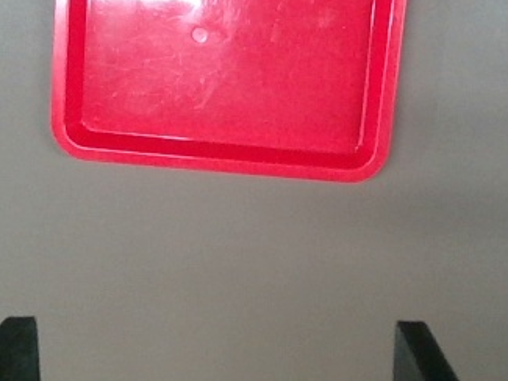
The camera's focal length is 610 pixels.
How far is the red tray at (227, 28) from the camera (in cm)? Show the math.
Physical size ≈ 33.4 cm
Edge pixels: (55, 18), (402, 48)
Size in pixels = √((402 - 55)² + (48 - 18)²) = 348 px
Distance from the camera = focal length · physical size / size in pixels = 610 · 33.4 / 348 = 58.5 cm
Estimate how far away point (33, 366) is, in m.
0.150
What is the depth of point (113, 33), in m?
0.605
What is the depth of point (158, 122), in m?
0.618
